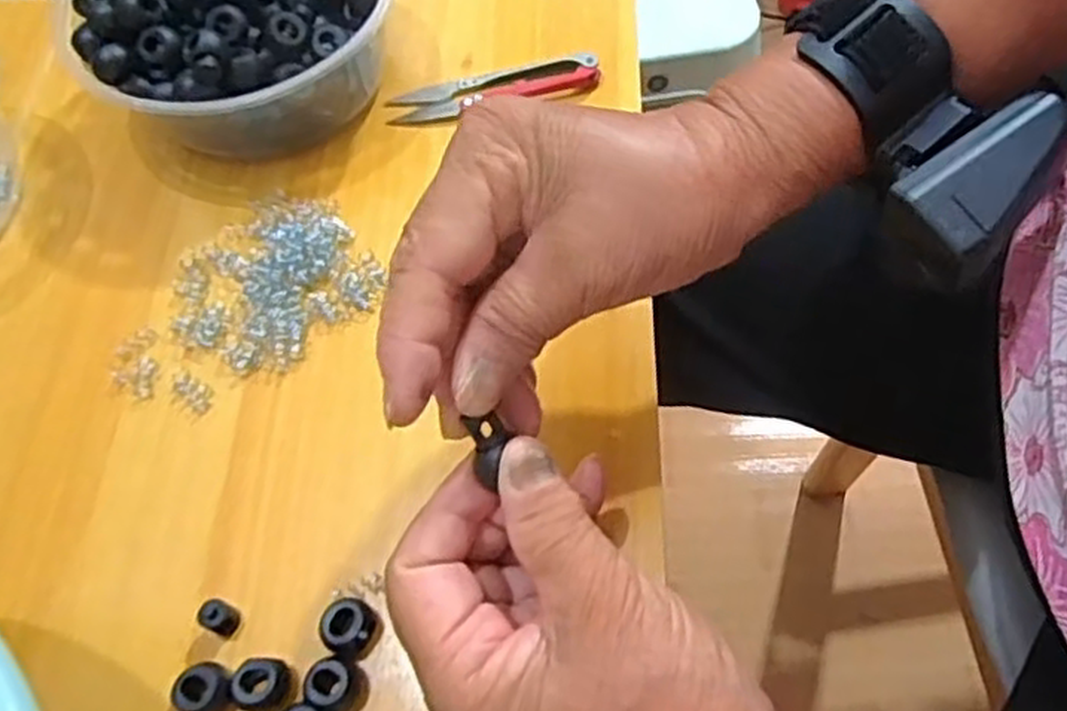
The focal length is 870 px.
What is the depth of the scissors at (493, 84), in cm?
42.1
